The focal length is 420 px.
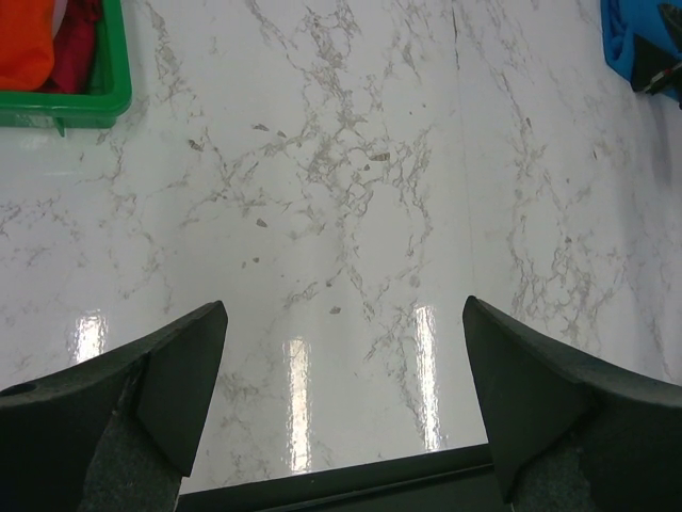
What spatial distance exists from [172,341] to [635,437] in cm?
9.7

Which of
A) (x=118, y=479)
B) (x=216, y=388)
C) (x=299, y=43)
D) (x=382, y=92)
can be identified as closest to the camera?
(x=118, y=479)

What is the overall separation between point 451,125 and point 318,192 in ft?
0.637

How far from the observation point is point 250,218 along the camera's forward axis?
370 mm

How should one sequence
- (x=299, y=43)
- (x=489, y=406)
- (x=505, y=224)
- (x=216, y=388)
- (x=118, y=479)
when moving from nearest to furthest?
1. (x=118, y=479)
2. (x=489, y=406)
3. (x=216, y=388)
4. (x=299, y=43)
5. (x=505, y=224)

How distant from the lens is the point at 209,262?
350 millimetres

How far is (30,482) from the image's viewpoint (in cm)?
6.1

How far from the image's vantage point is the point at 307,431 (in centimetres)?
36.1

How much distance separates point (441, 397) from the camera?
16.62 inches

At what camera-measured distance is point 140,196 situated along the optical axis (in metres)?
0.335

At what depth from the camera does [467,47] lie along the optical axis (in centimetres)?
51.8

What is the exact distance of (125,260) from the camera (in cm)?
32.4

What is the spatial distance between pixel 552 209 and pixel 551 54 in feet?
0.764

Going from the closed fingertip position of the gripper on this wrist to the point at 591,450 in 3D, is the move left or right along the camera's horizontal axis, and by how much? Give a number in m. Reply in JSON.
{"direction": "right", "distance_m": 0.044}

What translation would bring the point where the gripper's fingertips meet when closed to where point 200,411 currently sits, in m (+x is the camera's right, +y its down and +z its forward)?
(-0.042, 0.027, -0.025)

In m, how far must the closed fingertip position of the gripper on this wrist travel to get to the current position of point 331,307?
0.241

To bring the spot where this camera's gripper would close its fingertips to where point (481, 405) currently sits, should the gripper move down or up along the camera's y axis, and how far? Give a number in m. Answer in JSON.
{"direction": "down", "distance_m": 0.028}

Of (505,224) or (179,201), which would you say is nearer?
(179,201)

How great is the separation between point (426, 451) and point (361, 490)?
7.5cm

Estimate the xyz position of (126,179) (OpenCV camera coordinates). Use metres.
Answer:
(-0.177, -0.063, 0.333)

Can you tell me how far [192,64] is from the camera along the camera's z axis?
37.1cm

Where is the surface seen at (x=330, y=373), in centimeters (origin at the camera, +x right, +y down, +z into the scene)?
(-1.4, 10.5, 37.8)

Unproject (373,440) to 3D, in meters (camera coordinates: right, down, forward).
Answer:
(0.025, 0.169, 0.385)

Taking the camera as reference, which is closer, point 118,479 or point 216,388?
point 118,479

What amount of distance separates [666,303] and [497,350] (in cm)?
64.7

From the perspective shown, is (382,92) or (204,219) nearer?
(204,219)

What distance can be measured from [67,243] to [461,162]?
397 mm
